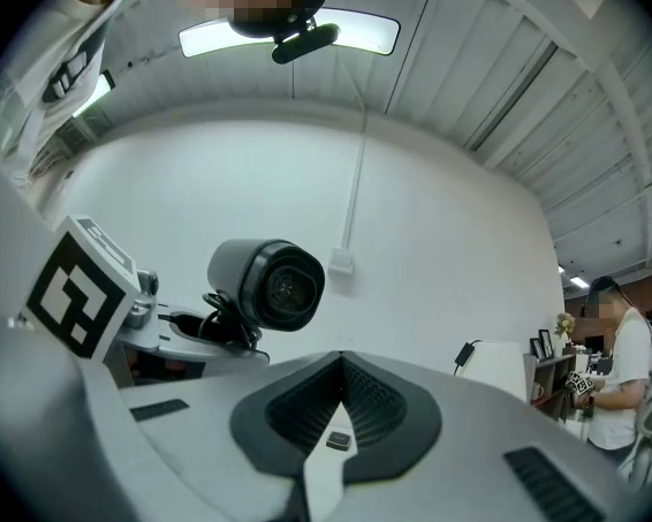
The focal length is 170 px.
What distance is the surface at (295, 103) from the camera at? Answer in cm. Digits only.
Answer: 98.7
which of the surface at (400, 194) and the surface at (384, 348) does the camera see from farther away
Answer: surface at (400, 194)
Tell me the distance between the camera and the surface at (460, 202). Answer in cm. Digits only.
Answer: 82.0
